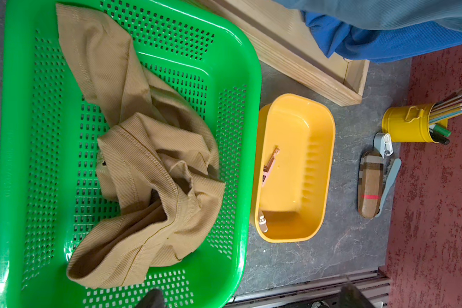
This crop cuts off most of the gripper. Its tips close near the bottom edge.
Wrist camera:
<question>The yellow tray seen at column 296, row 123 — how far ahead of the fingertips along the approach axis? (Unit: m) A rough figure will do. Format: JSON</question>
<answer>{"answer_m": 0.42}</answer>
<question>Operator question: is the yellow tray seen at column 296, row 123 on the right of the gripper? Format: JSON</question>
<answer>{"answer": true}</answer>
